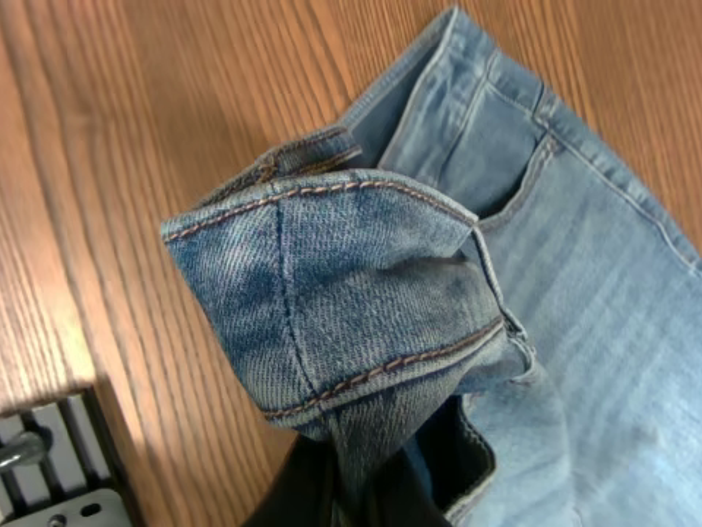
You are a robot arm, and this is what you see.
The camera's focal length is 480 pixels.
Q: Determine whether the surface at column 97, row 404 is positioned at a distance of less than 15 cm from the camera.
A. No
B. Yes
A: A.
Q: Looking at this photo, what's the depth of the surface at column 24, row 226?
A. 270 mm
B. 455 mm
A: A.
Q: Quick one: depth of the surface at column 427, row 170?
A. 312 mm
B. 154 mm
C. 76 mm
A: A.
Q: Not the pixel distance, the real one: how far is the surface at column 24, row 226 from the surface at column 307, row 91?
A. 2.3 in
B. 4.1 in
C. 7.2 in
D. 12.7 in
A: C.
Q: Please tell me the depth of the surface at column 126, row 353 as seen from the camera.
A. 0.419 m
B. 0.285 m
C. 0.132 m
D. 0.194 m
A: B.
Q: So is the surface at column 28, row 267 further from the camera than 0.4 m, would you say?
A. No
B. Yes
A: A.
